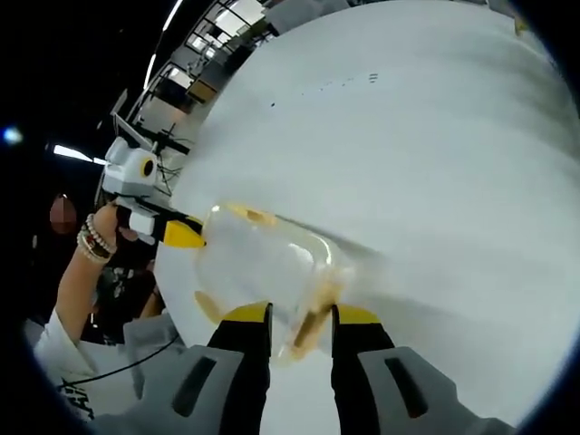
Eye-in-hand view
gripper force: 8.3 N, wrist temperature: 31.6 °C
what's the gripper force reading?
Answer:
the gripper force is 8.3 N.
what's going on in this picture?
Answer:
a clear plastic container with yellowish clips sits on a white table in front of a gripper, while a person's hand holds another yellow-tipped device at its left side.
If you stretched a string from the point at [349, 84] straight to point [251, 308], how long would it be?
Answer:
318 mm
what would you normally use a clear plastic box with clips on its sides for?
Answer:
storing food or small items
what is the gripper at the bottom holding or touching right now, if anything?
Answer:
looks like the edge of the clear container
